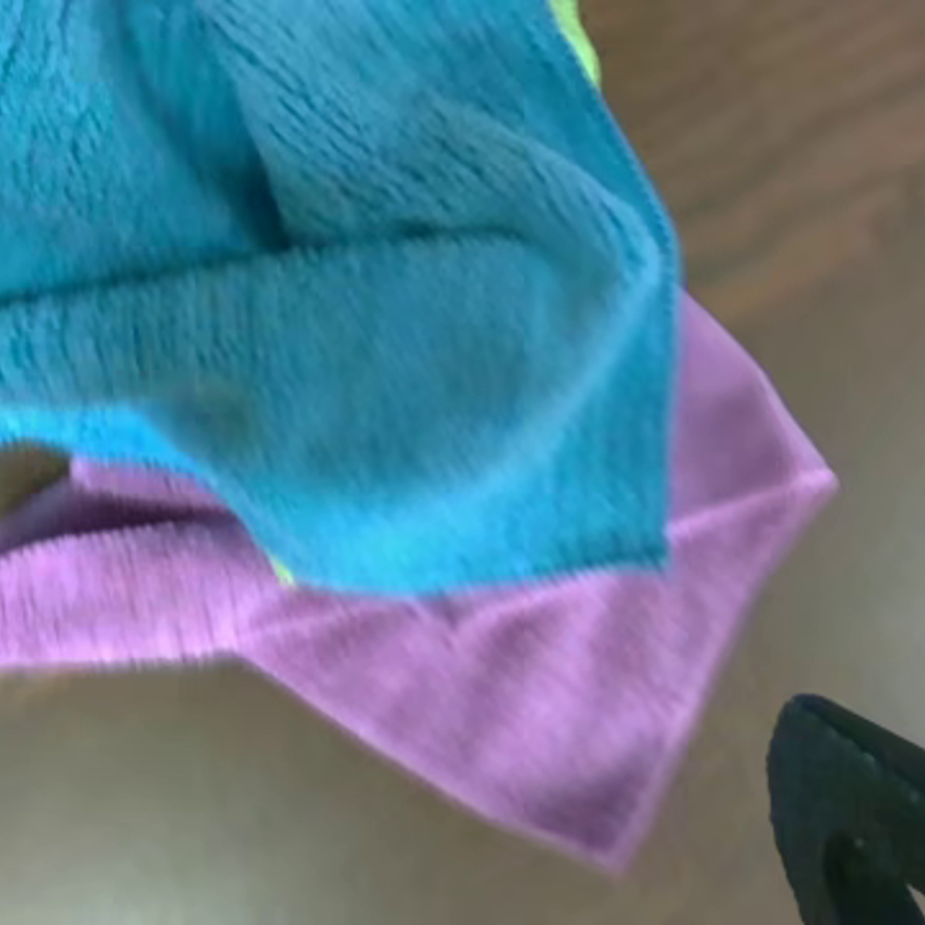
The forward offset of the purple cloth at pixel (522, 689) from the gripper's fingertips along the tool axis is 12.7 cm.
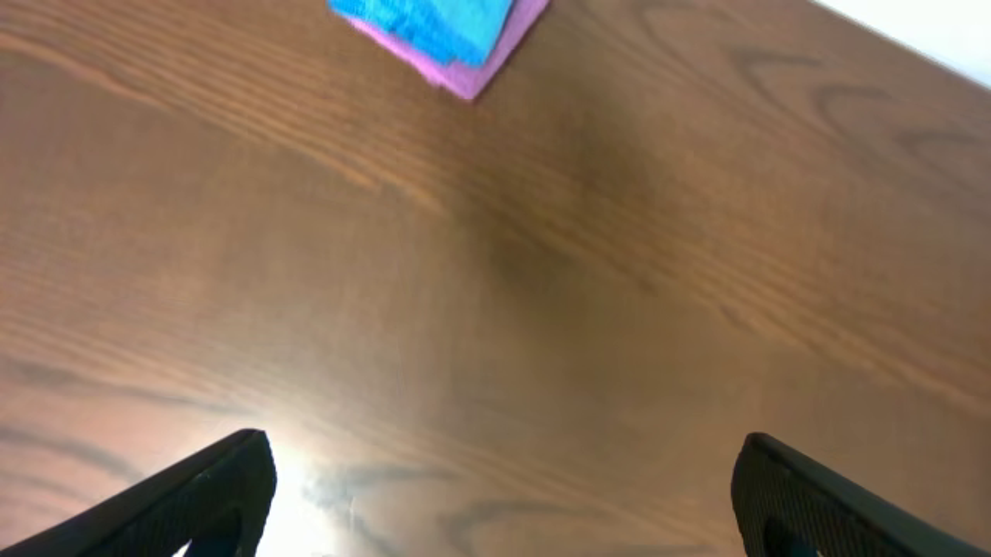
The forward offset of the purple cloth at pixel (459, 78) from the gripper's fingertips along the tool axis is 34.1 cm.
